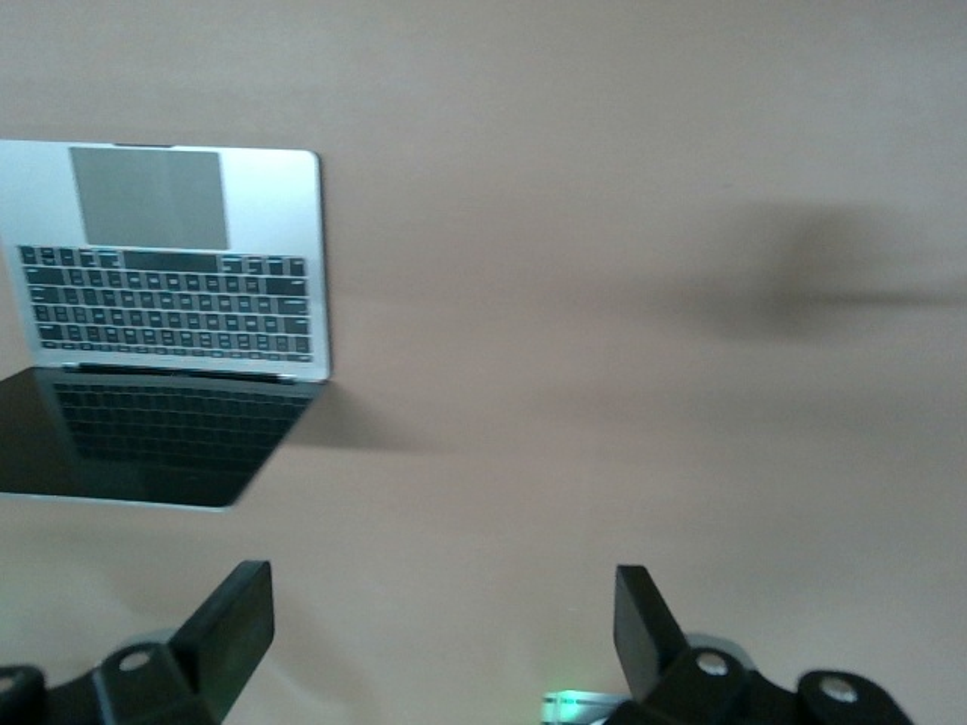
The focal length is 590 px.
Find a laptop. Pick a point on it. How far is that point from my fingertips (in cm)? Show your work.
Where the fingertips would meet: pixel (448, 577), depth ≈ 16.4 cm
Laptop: pixel (166, 263), depth ≈ 53.6 cm
Ahead = object depth - fingertip depth = 53.6 - 16.4 = 37.2 cm
Right of the fingertips ≈ -28.5 cm
Down from the fingertips ≈ -15.3 cm
Straight-line distance = sqrt(ahead^2 + right^2 + down^2) = sqrt(37.2^2 + (-28.5)^2 + (-15.3)^2) = 49.3 cm
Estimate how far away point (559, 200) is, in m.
0.508
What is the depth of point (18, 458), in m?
0.431
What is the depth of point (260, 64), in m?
0.484
